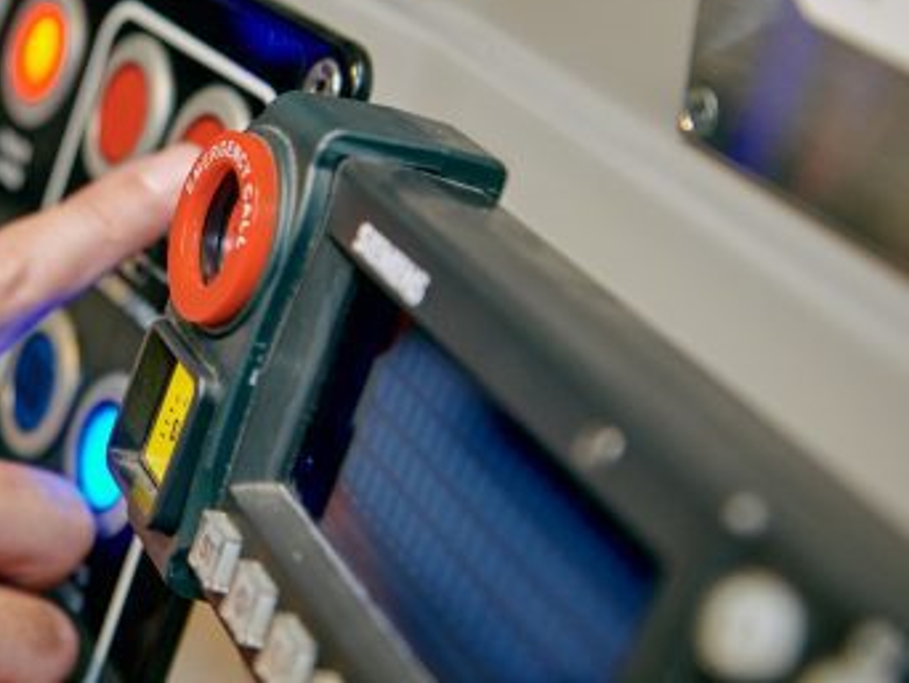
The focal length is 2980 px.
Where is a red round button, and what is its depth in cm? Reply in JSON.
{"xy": [224, 229], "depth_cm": 55.1}
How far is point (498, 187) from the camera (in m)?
0.535
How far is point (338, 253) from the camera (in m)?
0.526
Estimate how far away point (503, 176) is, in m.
0.535
